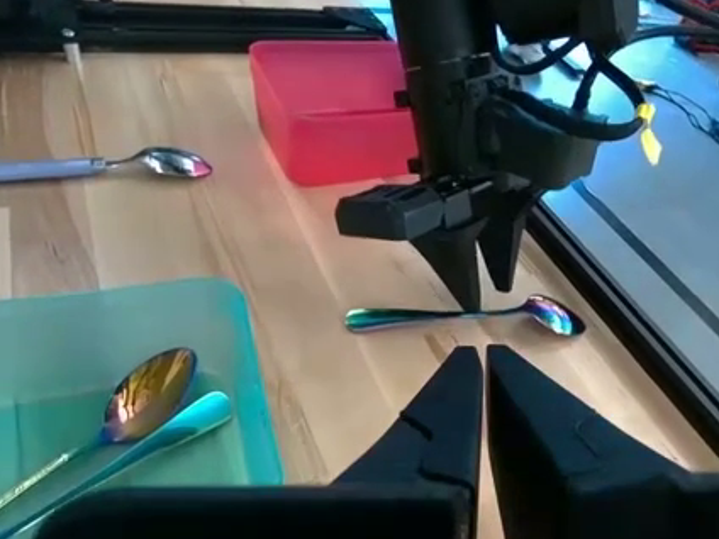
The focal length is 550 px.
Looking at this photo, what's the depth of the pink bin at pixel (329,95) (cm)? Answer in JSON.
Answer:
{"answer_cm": 53.2}
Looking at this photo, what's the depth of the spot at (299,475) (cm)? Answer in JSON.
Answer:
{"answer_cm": 28.5}
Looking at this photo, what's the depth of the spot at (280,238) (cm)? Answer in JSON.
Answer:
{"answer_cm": 40.8}
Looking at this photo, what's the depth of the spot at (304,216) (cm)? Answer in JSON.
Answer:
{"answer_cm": 42.9}
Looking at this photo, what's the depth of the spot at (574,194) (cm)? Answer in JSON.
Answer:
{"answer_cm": 207.5}
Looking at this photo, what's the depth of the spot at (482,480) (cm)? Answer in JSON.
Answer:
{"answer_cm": 29.3}
